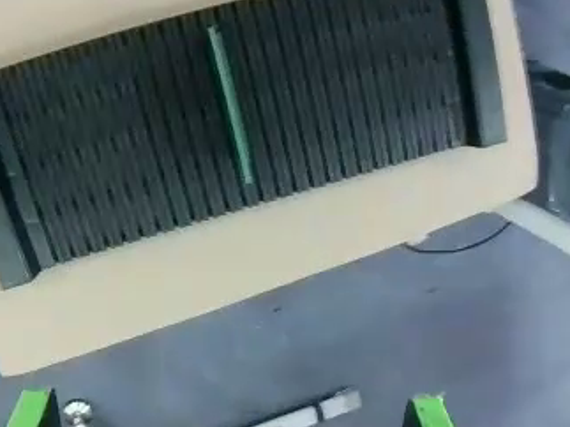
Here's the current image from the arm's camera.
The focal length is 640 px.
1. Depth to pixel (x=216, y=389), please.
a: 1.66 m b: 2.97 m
a: 1.66 m
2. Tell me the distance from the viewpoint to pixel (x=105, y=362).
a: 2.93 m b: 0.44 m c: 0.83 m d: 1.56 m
d: 1.56 m
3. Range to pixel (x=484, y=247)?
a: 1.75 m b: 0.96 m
a: 1.75 m
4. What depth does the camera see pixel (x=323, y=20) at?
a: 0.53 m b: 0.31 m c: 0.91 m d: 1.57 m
a: 0.53 m
